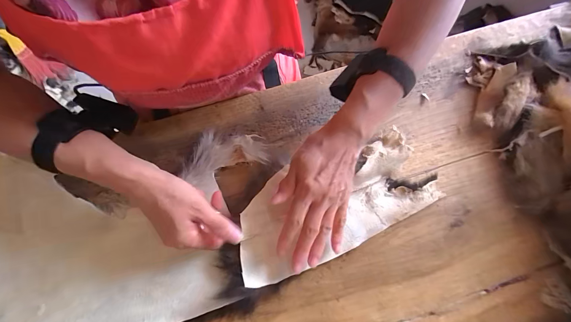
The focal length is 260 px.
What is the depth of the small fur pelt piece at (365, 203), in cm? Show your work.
Edges: (239, 256), (437, 173)
Actual size ≈ 29.4 cm
Apparent size = √((437 − 239)² + (256 − 173)²) = 215 px
Depth = focal length × actual size ÷ apparent size = 260 × 29.4 ÷ 215 = 35.6 cm
